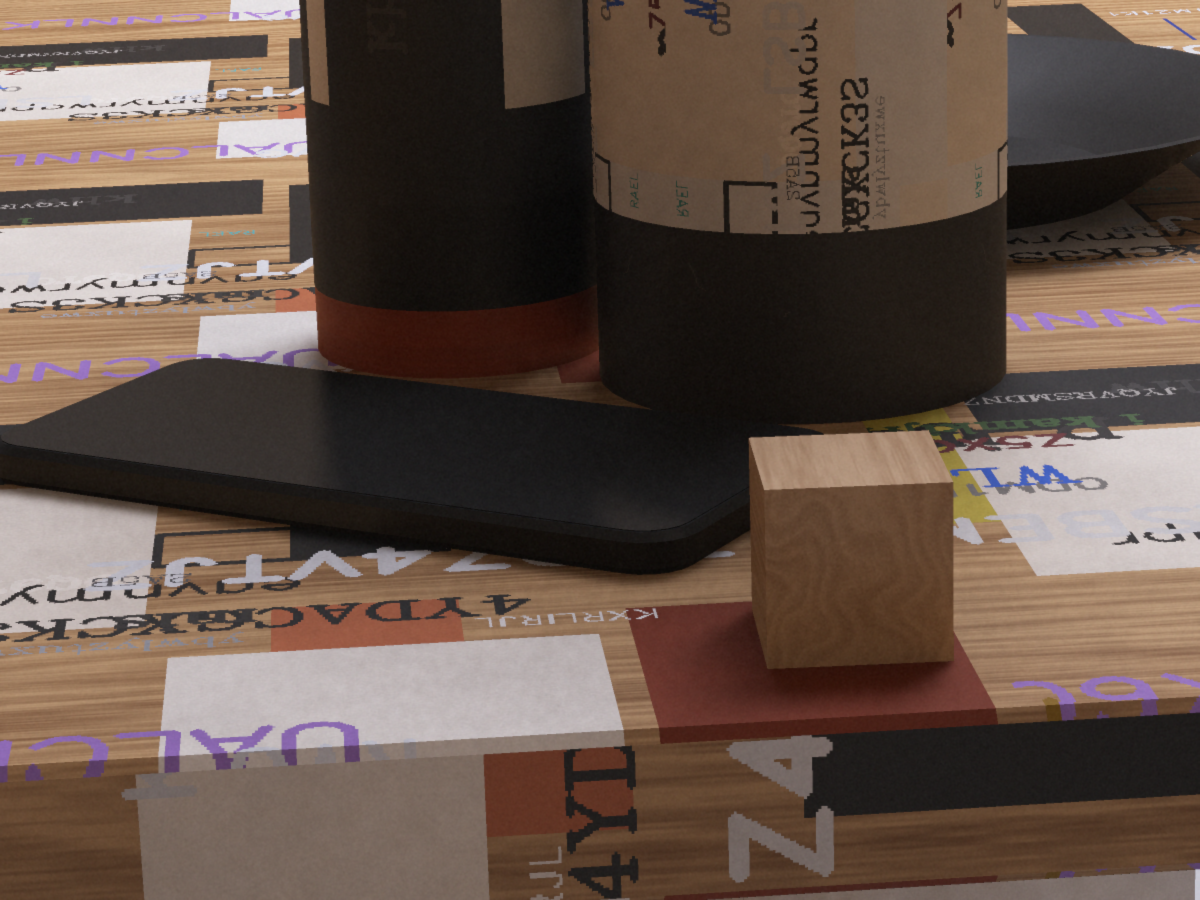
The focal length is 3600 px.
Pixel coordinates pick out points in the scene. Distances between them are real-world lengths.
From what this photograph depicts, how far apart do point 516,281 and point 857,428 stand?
8.9 centimetres

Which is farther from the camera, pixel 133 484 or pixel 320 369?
pixel 320 369

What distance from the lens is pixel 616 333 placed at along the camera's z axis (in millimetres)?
758

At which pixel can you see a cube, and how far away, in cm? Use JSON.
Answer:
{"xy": [851, 549], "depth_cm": 59.0}

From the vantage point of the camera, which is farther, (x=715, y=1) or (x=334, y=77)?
(x=334, y=77)

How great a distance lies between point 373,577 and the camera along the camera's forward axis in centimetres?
64.9

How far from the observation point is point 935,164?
73.0cm

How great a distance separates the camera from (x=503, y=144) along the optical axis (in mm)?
768

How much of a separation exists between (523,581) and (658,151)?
0.412 feet

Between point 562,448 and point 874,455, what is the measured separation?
106mm

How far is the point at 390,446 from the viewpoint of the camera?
0.70 metres

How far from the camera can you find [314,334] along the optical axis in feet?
2.69

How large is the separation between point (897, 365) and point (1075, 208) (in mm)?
181

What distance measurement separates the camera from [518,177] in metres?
0.77

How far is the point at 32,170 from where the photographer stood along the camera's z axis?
1.01 metres

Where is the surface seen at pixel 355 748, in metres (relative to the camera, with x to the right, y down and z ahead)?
(-0.039, 0.047, 0.567)

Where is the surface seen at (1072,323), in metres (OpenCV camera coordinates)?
(0.106, -0.029, 0.810)

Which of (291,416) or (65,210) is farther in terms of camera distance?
(65,210)
